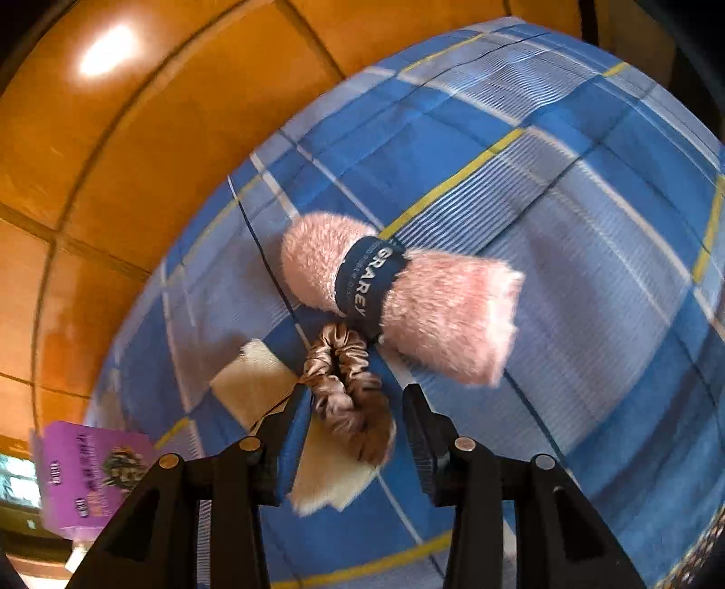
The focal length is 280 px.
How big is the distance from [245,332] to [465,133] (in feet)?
0.719

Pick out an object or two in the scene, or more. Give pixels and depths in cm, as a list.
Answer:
- beige cloth (253,384): 15.5 cm
- fluffy pink rolled towel (426,308): 10.4 cm
- brown satin scrunchie (349,384): 13.3 cm

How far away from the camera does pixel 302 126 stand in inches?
9.73

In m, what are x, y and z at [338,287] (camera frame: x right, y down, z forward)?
(-0.008, -0.012, 0.123)

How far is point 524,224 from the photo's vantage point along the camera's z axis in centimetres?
12.9

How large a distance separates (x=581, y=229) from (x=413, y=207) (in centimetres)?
10.4

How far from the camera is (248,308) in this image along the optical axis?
201 millimetres

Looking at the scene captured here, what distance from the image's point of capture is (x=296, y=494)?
0.453 ft

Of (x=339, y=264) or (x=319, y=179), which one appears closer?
(x=339, y=264)

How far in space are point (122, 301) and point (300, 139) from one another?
0.380m

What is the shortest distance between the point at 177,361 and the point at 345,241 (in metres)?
0.213

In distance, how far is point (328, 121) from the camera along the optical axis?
0.229 metres

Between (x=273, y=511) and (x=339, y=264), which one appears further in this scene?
(x=273, y=511)

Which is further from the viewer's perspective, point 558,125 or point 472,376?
point 558,125

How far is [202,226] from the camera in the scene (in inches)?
10.85

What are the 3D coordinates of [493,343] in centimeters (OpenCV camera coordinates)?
(5.1, 1.1, 9.5)

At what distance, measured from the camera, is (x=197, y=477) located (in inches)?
2.44

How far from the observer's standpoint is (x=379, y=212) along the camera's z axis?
6.76 inches
